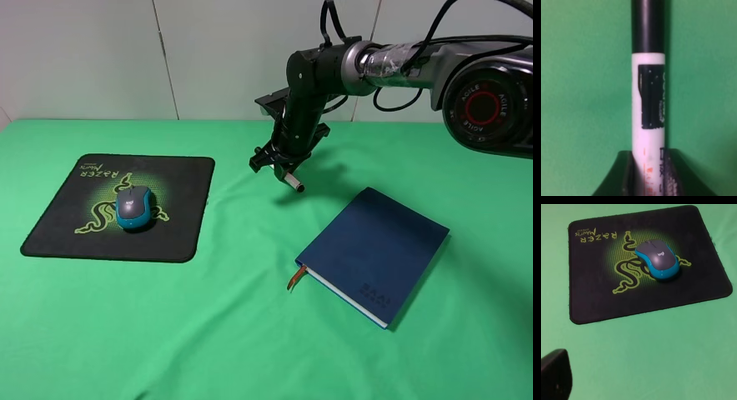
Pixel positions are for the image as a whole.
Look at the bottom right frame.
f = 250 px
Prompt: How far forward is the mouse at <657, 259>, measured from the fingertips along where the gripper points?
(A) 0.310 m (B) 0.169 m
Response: A

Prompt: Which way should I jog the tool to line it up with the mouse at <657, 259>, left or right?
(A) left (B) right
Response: A

